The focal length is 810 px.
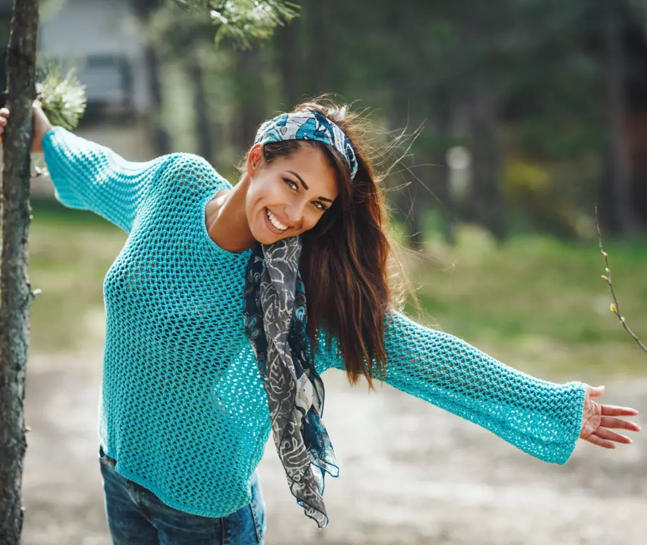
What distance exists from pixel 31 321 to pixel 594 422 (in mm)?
7621

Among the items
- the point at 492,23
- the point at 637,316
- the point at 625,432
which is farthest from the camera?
the point at 492,23

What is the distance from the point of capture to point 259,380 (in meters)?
2.16

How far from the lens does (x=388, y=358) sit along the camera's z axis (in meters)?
2.06

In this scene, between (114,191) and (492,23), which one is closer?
(114,191)

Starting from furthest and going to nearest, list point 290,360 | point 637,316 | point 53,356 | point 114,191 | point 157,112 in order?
point 157,112 > point 637,316 > point 53,356 > point 114,191 > point 290,360

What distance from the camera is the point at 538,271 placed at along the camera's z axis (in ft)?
38.7

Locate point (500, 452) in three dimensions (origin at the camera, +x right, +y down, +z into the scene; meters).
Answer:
(1.15, 1.17, 5.30)

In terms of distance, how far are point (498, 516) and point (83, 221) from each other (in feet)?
45.9

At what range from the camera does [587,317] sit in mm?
9336

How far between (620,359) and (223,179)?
20.3 ft

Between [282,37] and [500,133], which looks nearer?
[282,37]

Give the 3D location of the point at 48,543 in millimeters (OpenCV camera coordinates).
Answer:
(-1212, 1196, 3596)

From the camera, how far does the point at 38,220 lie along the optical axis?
1562 cm

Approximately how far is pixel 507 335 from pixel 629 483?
391cm

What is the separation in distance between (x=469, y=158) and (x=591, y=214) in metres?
2.85

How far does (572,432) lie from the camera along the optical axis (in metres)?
2.15

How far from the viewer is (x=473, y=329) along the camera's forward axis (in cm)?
871

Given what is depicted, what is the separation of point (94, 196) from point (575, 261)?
1072 centimetres

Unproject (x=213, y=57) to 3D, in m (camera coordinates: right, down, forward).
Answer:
(-1.66, -3.25, 12.34)

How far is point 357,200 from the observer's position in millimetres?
2166

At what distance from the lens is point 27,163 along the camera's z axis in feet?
8.16

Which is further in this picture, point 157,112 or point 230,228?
point 157,112
